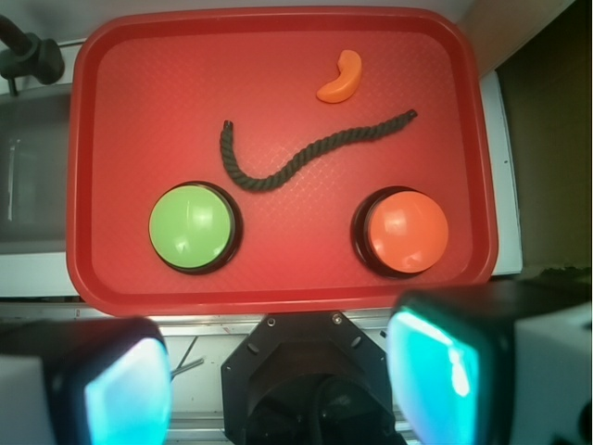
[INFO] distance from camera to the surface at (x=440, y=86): 12.3 inches
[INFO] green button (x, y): (x=192, y=227)
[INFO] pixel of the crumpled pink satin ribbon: not found
